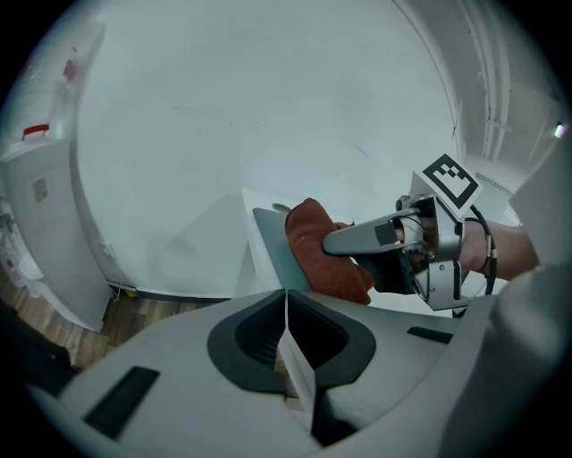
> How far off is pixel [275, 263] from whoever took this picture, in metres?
0.175 metres
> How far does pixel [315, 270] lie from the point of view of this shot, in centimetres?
15.0 centimetres
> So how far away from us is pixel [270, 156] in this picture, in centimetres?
42.1 centimetres
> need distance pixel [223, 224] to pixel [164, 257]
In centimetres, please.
32.8 centimetres
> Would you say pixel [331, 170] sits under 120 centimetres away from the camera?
Yes
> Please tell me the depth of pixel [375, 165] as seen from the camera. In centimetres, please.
58.3 centimetres
